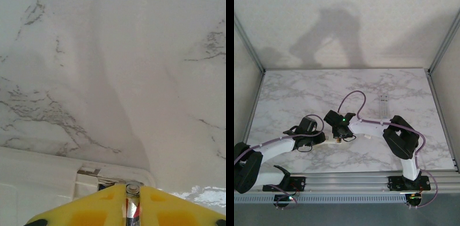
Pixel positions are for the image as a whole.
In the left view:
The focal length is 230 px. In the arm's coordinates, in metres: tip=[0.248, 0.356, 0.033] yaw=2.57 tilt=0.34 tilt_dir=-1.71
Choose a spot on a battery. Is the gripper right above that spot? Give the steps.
Battery: pixel (132, 218)
Where the gripper would land: (137, 180)
Offset right in the image: about -0.001 m
Offset up in the image: about -0.013 m
Image right, in the arm's axes = (cos(yaw), sin(yaw)) = (cos(2.57), sin(2.57)) = (-0.841, 0.541)
Image up, in the arm's axes = (-sin(yaw), cos(yaw)) = (-0.541, -0.841)
Move = offset right * image right + offset up * image up = -0.001 * (-0.841, 0.541) + (-0.013) * (-0.541, -0.841) = (0.008, 0.010) m
Target = tip + move = (0.248, 0.356) + (0.008, 0.010) = (0.256, 0.366) m
Distance to move = sqrt(0.008^2 + 0.010^2) = 0.013 m
Lined up (within 0.02 m)? 0.013 < 0.02, so yes
